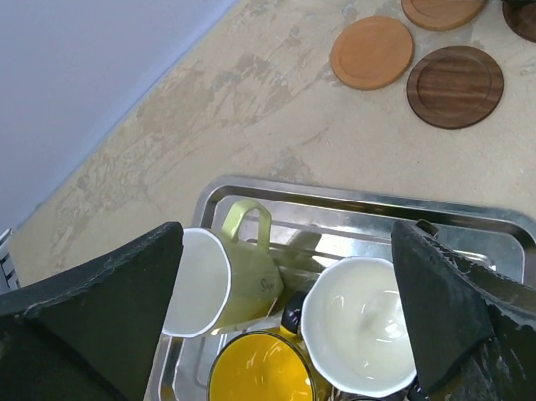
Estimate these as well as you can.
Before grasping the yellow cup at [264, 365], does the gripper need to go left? Yes
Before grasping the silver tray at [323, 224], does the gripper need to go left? No
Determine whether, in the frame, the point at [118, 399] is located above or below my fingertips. Below
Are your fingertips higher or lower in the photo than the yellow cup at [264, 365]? Higher
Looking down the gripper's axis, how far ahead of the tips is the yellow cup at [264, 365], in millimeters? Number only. 6
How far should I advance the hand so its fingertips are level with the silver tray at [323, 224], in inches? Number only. 5
